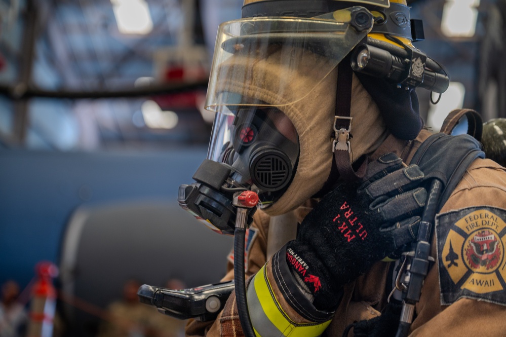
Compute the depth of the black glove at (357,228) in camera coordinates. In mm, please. 1221
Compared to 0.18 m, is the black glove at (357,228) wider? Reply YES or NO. NO.
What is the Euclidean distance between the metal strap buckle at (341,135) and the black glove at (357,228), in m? 0.141
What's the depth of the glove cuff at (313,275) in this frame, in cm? 122.6
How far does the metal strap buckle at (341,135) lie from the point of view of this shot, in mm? 1271
